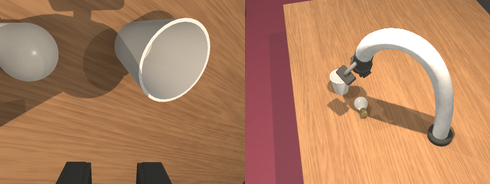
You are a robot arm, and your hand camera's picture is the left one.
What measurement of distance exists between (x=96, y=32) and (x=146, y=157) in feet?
0.89

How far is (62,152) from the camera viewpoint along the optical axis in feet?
0.89

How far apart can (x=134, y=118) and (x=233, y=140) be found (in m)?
0.36

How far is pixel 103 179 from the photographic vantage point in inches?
13.40

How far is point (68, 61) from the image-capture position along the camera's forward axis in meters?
0.21

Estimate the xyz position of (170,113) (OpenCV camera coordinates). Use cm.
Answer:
(8.9, 4.0, 33.7)

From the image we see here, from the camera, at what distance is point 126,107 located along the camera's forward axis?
0.28m

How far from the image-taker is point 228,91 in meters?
0.39

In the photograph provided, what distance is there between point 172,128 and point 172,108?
0.05 m

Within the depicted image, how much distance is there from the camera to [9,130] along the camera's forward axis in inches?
8.58

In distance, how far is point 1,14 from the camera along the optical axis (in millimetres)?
164

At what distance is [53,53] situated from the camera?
15.9cm

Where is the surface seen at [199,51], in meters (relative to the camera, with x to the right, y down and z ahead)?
(0.080, -0.043, 0.190)

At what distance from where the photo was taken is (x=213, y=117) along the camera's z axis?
1.335 ft

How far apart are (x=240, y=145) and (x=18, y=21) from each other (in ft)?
2.05

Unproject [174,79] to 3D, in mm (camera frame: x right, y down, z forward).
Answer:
(60, -15, 210)

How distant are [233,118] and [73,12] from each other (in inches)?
17.28
